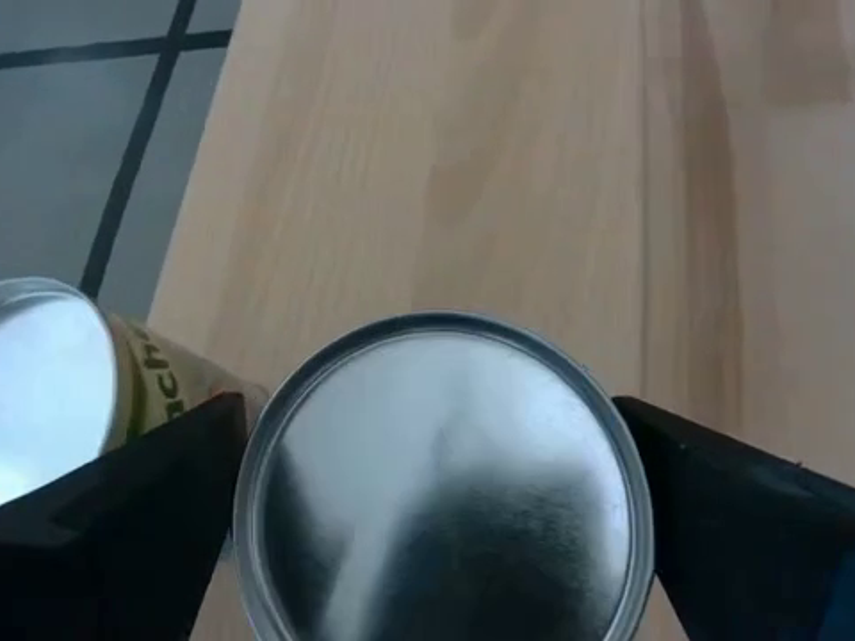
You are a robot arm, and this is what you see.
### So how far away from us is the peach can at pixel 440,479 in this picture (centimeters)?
9.4

